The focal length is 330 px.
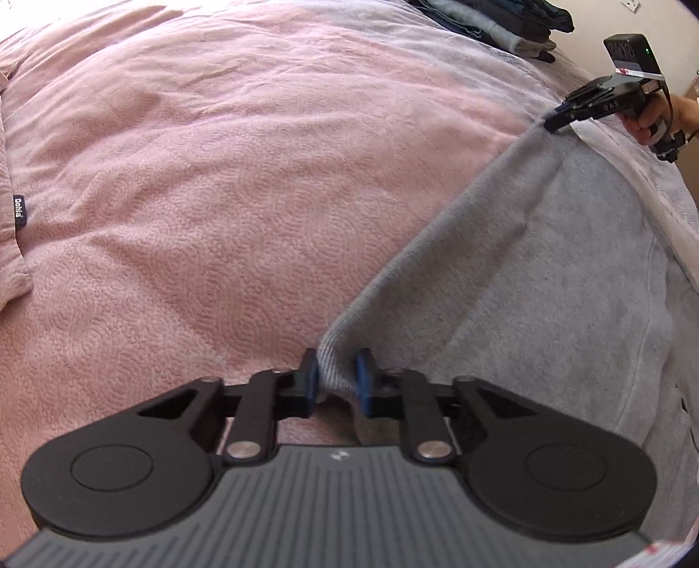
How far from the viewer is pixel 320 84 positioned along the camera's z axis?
0.253 metres

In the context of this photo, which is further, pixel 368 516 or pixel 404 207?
pixel 404 207

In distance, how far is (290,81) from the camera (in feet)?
0.822

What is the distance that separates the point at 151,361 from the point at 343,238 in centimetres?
12.5

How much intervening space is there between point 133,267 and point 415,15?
59.1 centimetres

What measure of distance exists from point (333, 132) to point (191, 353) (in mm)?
171

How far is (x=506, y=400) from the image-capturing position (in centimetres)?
8.0

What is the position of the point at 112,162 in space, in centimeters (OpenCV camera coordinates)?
(-16.8, -8.8, 19.0)

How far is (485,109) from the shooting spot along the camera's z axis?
0.310 m

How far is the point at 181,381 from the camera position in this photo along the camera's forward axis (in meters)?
0.144

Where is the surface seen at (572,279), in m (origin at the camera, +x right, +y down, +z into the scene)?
(0.180, 0.000, 0.204)

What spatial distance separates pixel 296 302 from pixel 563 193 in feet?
0.939

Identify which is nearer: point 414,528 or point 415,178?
point 414,528

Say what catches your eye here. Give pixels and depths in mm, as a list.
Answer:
- grey pants [568,271]: 208 mm
- bed [227,184]: 186 mm

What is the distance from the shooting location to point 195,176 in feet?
0.611

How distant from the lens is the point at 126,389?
132 millimetres

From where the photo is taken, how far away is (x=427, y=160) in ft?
0.758
